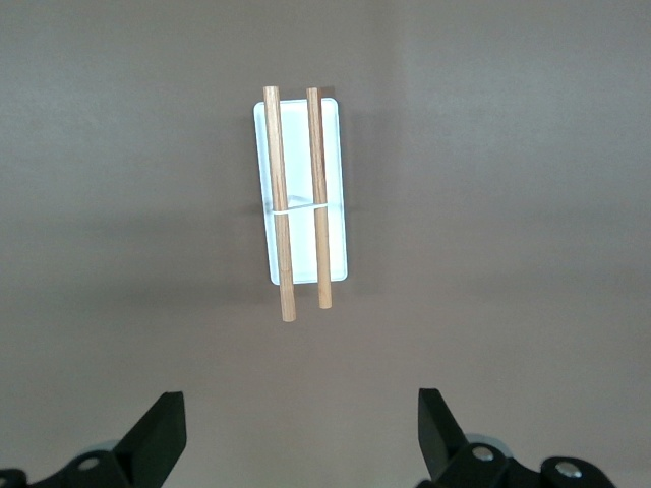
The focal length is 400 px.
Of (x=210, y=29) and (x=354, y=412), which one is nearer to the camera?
(x=210, y=29)

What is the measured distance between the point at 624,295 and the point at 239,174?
579 millimetres

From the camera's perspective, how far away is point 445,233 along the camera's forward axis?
54.3 cm

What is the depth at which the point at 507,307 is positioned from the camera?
57.2cm

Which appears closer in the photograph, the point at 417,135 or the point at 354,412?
the point at 417,135

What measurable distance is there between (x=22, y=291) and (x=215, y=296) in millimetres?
264

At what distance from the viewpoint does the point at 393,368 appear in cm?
58.9

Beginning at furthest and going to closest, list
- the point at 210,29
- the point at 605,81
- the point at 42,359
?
the point at 42,359 → the point at 605,81 → the point at 210,29

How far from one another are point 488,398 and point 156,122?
24.37 inches

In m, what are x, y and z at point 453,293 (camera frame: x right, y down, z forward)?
(0.178, 0.064, 0.564)

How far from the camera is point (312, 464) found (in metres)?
0.623

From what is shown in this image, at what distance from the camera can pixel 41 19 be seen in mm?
466

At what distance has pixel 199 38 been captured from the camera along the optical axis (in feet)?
1.563

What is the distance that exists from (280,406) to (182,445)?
0.477 meters

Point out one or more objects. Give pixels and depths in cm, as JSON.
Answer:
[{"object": "rack", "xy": [301, 154], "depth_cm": 50.7}]

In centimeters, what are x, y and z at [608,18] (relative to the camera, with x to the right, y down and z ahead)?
(34.9, -28.6, 48.8)

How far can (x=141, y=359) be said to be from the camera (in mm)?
571

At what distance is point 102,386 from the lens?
578 millimetres
